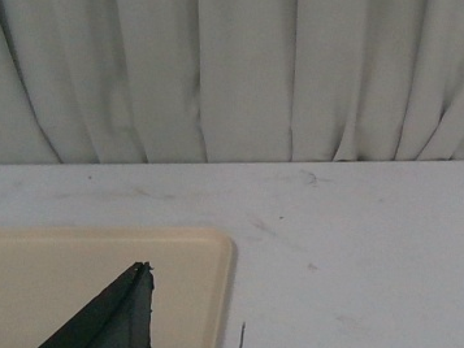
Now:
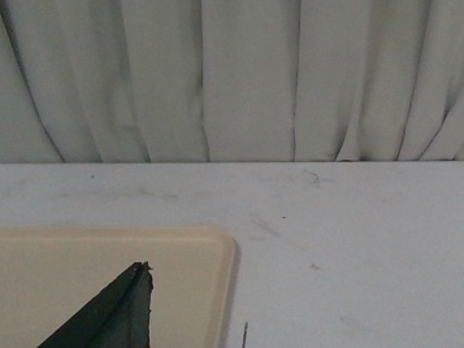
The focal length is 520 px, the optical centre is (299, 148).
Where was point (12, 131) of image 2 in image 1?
[9, 133]
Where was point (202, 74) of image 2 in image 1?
[199, 75]
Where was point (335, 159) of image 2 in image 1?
[333, 158]
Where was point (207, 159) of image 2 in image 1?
[204, 159]
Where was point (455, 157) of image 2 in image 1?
[452, 157]
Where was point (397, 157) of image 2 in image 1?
[394, 157]
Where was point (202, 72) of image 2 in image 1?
[199, 72]
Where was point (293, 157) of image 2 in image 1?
[290, 157]
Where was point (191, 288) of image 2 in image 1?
[189, 289]
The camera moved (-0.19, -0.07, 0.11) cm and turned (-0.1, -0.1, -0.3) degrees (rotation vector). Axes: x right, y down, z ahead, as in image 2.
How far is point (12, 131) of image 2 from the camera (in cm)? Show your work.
In image 1: (9, 133)
Lens distortion: small
Without the rotation = (9, 133) rotated by (0.1, 0.1, 0.3) degrees = (10, 131)
Shift in x = 10 - 12 = -2 px, too small to triangulate
Depth by eye ≈ 59.7 cm
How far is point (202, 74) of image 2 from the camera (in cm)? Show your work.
In image 1: (199, 75)
Lens distortion: small
Without the rotation = (199, 75) rotated by (0.1, 0.1, 0.3) degrees = (200, 74)
Shift in x = 200 - 202 = -2 px, too small to triangulate
Depth by eye ≈ 55.3 cm
